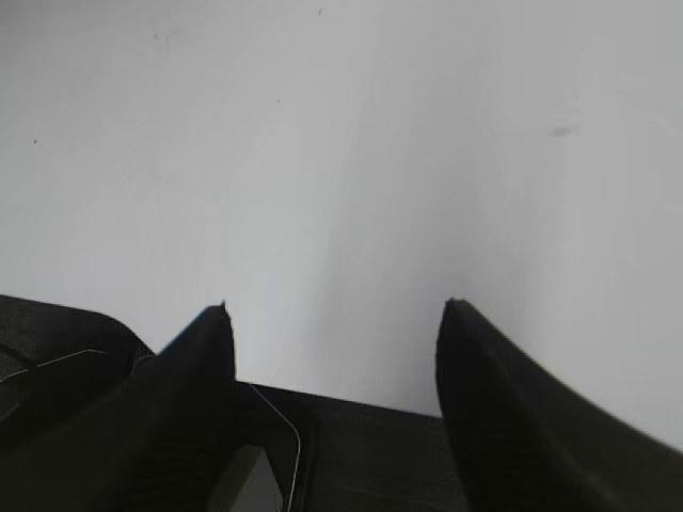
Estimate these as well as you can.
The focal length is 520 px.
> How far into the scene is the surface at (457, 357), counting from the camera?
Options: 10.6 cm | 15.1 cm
10.6 cm
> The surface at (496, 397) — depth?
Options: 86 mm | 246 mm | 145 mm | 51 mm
86 mm
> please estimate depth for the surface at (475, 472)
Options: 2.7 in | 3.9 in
3.9 in
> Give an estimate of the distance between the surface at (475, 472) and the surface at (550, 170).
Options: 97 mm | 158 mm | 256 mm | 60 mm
256 mm
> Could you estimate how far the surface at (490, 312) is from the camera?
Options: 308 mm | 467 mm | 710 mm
308 mm
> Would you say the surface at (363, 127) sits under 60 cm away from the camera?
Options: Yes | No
Yes
